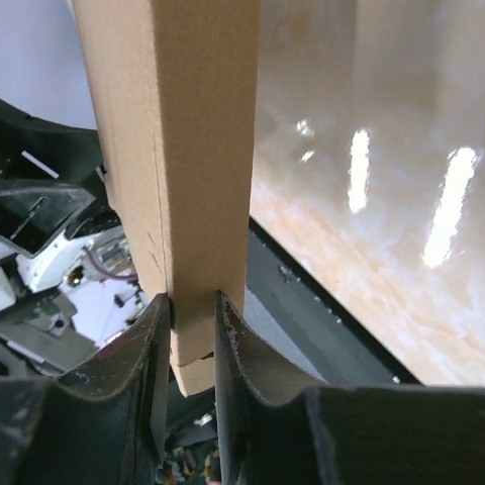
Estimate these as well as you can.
The lateral offset of the cardboard at (171, 65) from the gripper fingertips is 0.004 meters to the left.
Ignoring sideways offset, the cardboard at (171, 65) is ahead of the fingertips along the gripper's pointing direction by 0.011 meters.
